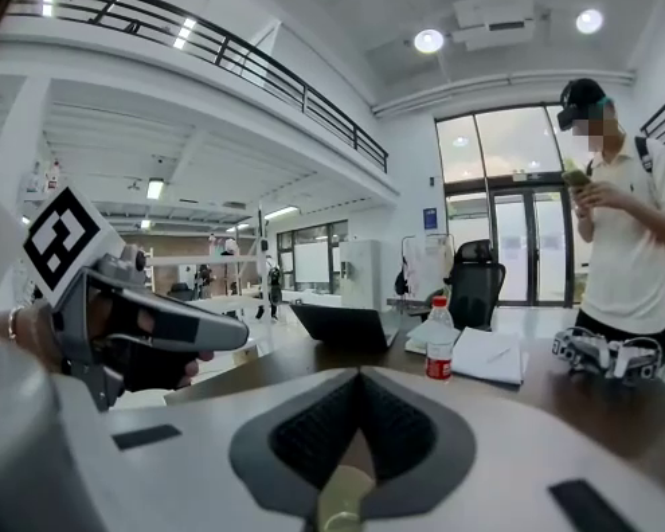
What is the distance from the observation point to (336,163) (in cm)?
261.1

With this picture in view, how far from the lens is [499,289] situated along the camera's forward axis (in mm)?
1052

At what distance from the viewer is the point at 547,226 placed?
2493 millimetres

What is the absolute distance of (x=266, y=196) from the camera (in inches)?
163.31

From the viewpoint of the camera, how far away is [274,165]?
293.2cm

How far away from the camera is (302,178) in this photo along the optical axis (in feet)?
11.40

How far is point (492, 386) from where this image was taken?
1.126 feet

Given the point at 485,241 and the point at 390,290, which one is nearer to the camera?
the point at 485,241

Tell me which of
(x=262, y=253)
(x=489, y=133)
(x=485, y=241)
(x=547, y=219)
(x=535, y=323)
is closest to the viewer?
(x=485, y=241)

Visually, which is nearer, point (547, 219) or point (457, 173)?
point (547, 219)

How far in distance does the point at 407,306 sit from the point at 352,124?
11.951 feet

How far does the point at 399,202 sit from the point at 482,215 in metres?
1.76

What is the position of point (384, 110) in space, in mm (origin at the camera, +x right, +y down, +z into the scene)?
(1108, -3620, 3909)

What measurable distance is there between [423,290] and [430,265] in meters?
0.51

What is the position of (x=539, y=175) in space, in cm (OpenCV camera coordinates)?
(388.6, -179.2, 248.8)

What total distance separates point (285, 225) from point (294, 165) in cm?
341.5

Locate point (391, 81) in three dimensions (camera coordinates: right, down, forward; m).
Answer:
(1.269, -4.487, 3.737)

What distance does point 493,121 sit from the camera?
292.8cm

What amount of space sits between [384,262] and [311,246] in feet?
7.75

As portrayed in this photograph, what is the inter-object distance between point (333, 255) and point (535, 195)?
4.81m

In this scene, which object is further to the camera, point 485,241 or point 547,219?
point 547,219

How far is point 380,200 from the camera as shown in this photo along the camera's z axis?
154.53 inches

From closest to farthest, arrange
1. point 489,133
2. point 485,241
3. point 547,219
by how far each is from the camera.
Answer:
point 485,241
point 547,219
point 489,133
